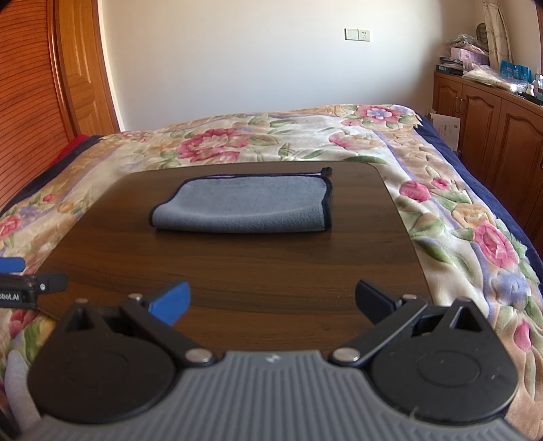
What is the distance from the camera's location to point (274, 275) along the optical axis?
307 millimetres

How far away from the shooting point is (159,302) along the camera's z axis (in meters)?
0.09

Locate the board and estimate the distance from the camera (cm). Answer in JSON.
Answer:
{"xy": [238, 258], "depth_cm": 33.5}

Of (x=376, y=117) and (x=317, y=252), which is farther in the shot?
(x=376, y=117)

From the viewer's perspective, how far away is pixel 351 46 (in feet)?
4.31

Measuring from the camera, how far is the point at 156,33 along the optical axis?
131.7cm

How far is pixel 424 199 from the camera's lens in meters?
0.42

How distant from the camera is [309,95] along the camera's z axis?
156.4 centimetres

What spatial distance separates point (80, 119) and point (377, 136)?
1875 millimetres

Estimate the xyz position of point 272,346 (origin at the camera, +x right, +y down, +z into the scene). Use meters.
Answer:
(-0.001, 0.124, 0.233)

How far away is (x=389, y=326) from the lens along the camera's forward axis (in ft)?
0.22

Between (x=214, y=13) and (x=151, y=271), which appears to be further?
(x=214, y=13)

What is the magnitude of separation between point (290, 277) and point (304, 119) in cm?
73.2

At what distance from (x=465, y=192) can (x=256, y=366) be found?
0.59 meters

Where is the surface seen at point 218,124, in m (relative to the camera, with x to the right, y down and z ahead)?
(-0.221, -0.395, 0.937)

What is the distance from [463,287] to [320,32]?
1.70 m

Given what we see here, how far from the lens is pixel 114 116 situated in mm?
1655

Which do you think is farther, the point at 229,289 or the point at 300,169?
the point at 300,169
